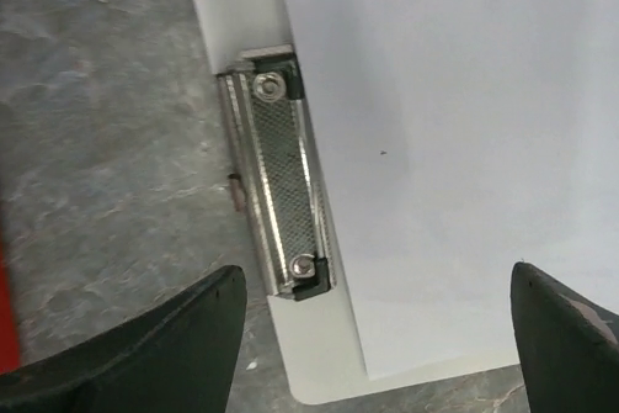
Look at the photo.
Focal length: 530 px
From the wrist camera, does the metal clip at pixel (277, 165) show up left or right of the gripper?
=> Left.
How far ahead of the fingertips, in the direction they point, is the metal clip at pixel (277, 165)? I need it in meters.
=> Estimated 0.061m.
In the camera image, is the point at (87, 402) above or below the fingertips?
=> The point at (87, 402) appears below the fingertips in the camera image.
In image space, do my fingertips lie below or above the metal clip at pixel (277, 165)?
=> The fingertips appear below the metal clip at pixel (277, 165) in the picture.
